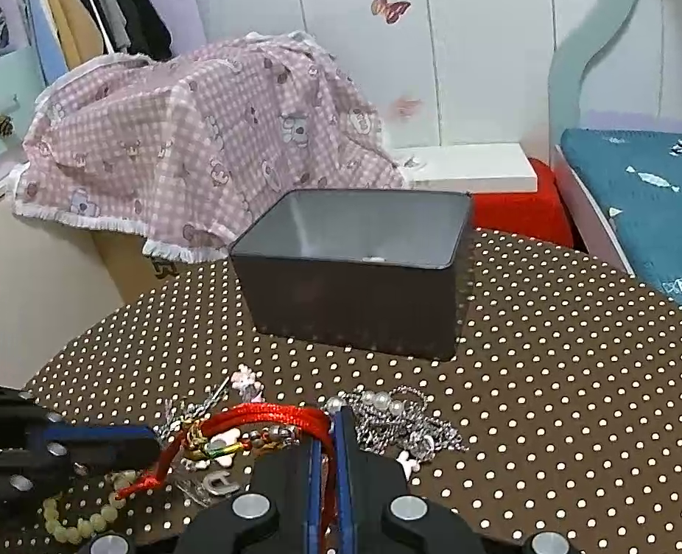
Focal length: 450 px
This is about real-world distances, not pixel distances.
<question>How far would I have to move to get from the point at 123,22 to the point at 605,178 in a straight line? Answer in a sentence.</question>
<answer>The estimated distance from the point at 605,178 to the point at 123,22 is 143.7 centimeters.</answer>
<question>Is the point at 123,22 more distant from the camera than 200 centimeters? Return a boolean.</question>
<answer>False</answer>
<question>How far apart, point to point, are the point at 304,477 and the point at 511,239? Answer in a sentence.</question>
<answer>The distance from the point at 304,477 to the point at 511,239 is 32.4 centimeters.</answer>
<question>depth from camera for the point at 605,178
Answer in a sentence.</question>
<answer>Seen from the camera, the point at 605,178 lies at a depth of 103.0 centimeters.</answer>
